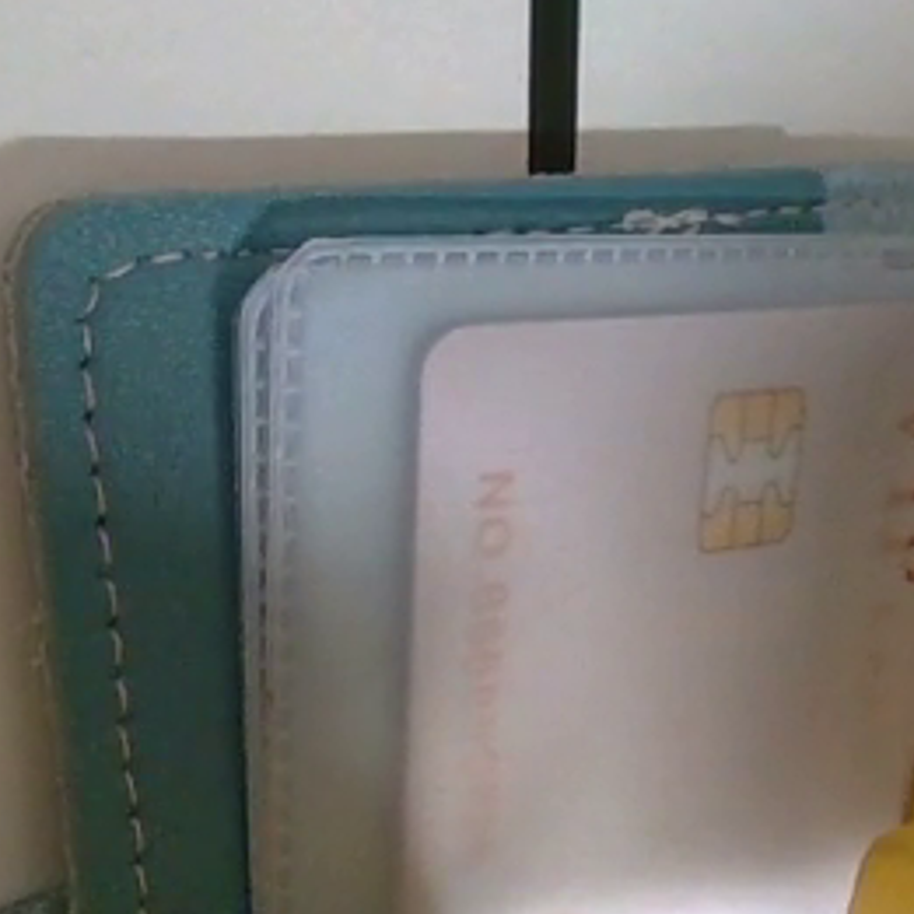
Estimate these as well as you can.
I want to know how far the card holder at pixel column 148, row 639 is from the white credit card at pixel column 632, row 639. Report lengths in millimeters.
34mm
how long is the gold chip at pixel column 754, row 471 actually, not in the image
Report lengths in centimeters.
1.1cm
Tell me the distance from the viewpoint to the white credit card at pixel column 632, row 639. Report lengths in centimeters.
9.6cm
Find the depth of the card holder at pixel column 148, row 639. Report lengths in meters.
0.081m
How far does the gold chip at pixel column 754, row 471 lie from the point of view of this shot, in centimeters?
9.8cm
